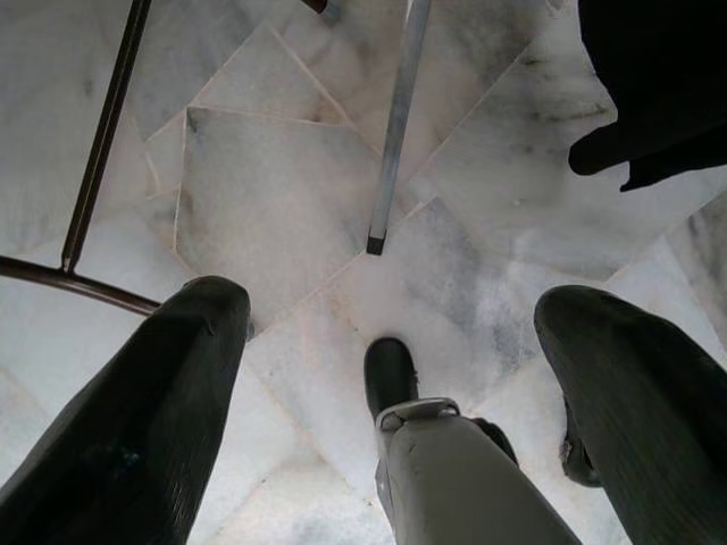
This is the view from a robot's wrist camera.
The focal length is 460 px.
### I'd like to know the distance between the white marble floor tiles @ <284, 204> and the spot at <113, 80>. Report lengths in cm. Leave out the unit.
24.5

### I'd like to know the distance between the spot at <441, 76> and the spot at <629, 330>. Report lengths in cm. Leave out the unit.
64.6

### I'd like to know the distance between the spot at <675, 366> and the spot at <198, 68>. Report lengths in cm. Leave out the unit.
71.4

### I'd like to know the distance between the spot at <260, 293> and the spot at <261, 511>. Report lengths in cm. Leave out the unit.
29.9

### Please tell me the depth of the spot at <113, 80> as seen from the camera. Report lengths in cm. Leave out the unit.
51.4

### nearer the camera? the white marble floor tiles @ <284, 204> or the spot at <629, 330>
spot at <629, 330>

